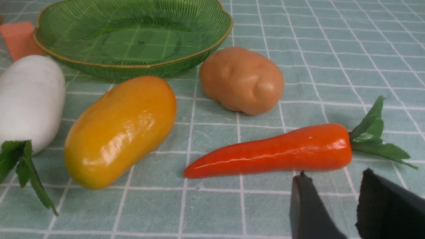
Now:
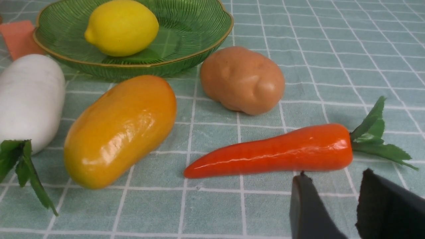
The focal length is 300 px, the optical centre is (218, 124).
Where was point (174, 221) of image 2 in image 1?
[174, 221]
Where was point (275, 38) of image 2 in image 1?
[274, 38]
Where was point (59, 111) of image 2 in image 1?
[59, 112]
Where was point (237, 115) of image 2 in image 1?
[236, 115]
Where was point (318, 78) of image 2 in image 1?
[317, 78]
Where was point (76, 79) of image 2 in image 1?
[76, 79]
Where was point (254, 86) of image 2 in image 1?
[254, 86]
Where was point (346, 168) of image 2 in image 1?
[345, 168]
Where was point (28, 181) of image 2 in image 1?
[29, 181]
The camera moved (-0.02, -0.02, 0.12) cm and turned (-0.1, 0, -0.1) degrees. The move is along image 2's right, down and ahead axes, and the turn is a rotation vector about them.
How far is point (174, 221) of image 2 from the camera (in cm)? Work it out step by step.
Match in image 1: (174, 221)
Lens distortion: small
Corrected for the turn = (174, 221) rotated by (0.1, 0, 0.1) degrees = (174, 220)
Shift in y = 220 - 221 = -1 px, too small to triangulate
Depth by eye: about 23.1 cm
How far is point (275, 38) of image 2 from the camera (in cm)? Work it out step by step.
Match in image 1: (274, 38)
Lens distortion: small
Corrected for the turn = (274, 38) rotated by (0.1, 0, 0.1) degrees = (274, 38)
Shift in x = 274 - 275 = -1 px, too small to triangulate
Depth by eye: about 46.1 cm
